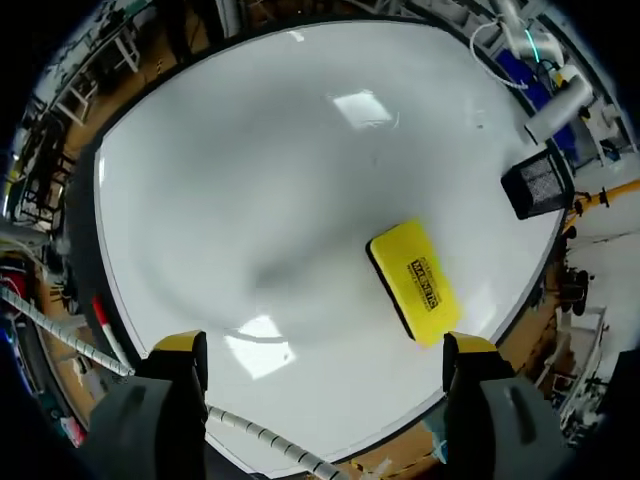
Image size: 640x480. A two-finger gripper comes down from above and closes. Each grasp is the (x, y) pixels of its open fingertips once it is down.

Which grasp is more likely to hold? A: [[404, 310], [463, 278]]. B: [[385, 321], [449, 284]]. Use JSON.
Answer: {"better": "B", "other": "finger_hits_object"}

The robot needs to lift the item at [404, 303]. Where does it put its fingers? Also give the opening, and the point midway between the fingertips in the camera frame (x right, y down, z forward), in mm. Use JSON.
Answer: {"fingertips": [[378, 315], [446, 272]], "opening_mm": 82, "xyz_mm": [83, 44, 177]}

